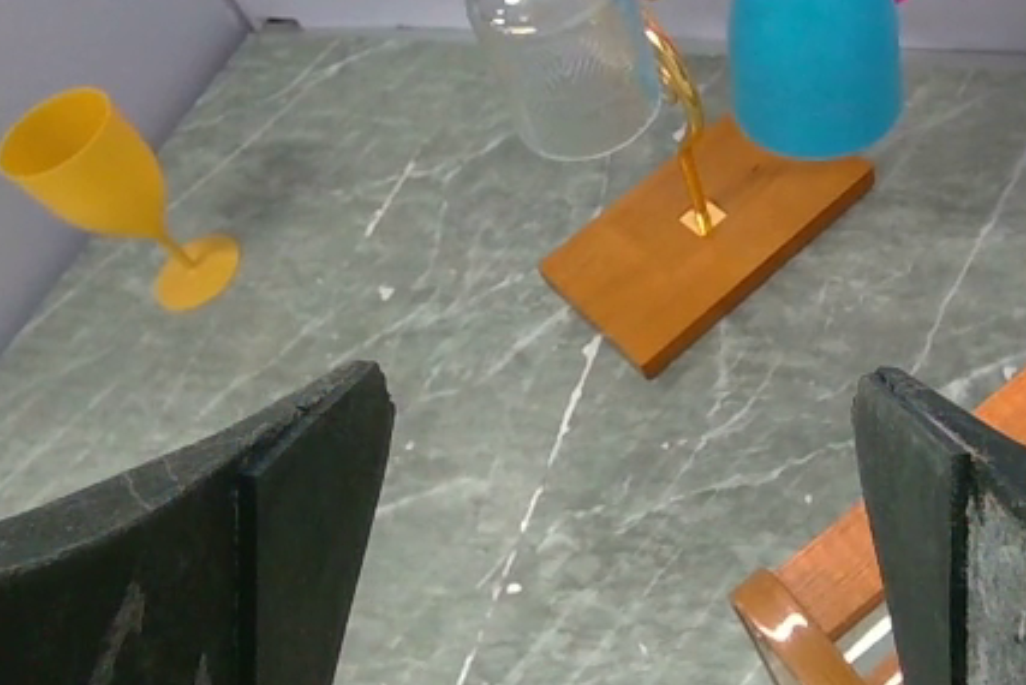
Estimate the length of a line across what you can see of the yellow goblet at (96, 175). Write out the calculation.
True size ≈ 18.3 cm
Endpoints: (31, 111), (215, 294)
Size in the image = √((215 − 31)² + (294 − 111)²) = 260 px
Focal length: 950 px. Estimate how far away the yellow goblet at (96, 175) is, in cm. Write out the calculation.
Depth = focal length × true size / size in the image = 950 × 18.3 / 260 = 66.9 cm
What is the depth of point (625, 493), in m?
0.57
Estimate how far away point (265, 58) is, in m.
0.93
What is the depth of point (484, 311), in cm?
67.4
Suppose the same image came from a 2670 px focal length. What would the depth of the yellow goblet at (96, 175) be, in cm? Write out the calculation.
Depth = focal length × true size / size in the image = 2670 × 18.3 / 260 = 187.9 cm
